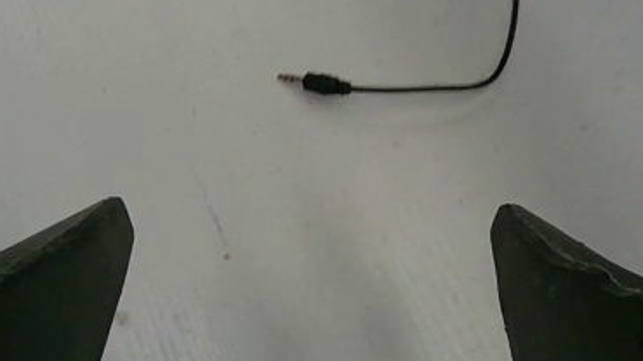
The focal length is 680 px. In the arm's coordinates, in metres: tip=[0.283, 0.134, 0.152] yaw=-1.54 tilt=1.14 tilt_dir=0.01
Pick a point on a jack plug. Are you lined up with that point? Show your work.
Jack plug: at (324, 84)
Spot straight below the gripper: (301, 267)
Offset right in the picture: about 0.007 m
Offset up in the picture: about 0.078 m
Picture right, in the arm's axes = (cos(yaw), sin(yaw)) = (cos(-1.54), sin(-1.54)) = (0.031, -1.000)
Picture up, in the arm's axes = (-sin(yaw), cos(yaw)) = (1.000, 0.031)
Move = offset right * picture right + offset up * picture up = 0.007 * (0.031, -1.000) + 0.078 * (1.000, 0.031) = (0.078, -0.005) m
Goal = tip + move = (0.283, 0.134) + (0.078, -0.005) = (0.361, 0.129) m
Distance to move = sqrt(0.078^2 + (-0.005)^2) = 0.078 m
Lined up (within 0.02 m)? 0.078 >= 0.02, so no
